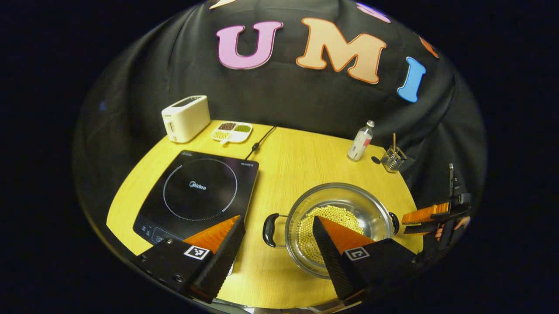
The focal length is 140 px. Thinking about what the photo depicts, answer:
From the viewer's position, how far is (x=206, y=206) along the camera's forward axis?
0.248 m

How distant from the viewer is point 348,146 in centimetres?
57.9

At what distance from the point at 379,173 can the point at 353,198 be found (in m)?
0.268

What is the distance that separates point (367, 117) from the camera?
0.513 m

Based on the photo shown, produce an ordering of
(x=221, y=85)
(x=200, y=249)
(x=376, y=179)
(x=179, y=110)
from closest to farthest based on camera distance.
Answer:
(x=200, y=249) → (x=179, y=110) → (x=376, y=179) → (x=221, y=85)

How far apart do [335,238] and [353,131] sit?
0.613m

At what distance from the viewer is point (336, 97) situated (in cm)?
47.5

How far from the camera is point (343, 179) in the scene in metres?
0.420

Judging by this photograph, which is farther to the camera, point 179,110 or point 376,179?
point 376,179

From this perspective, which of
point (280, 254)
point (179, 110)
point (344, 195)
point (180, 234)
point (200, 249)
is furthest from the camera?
point (179, 110)

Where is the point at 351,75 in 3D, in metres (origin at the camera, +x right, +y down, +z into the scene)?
(0.273, -0.363, 0.389)

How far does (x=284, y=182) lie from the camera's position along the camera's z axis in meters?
0.394

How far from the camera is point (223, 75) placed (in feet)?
1.523

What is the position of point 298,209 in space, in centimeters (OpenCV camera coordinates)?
(3.6, 11.0, 25.3)

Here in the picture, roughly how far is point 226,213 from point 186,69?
73.7cm

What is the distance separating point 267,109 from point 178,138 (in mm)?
400

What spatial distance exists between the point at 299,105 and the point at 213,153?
1.309 feet

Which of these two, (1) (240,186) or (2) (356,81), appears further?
(2) (356,81)

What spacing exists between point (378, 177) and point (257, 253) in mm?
501

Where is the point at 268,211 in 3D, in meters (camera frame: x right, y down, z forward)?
(-0.028, 0.145, 0.321)

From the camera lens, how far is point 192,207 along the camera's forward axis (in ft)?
0.772

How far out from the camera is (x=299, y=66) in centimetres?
41.0

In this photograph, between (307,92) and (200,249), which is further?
(307,92)
